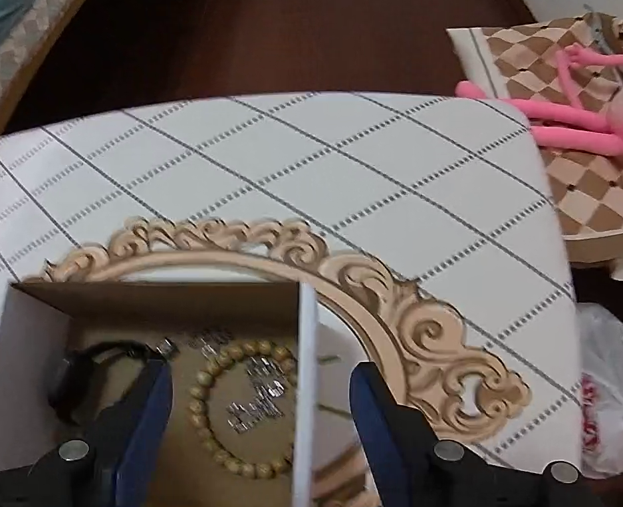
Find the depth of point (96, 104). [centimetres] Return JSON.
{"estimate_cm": 98.5}
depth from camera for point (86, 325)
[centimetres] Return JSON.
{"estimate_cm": 24.4}
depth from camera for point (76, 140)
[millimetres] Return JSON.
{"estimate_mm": 326}
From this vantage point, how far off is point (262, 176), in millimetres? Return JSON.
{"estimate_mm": 288}
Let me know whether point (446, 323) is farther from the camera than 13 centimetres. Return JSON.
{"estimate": true}
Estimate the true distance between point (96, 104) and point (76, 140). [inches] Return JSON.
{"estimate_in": 32.4}
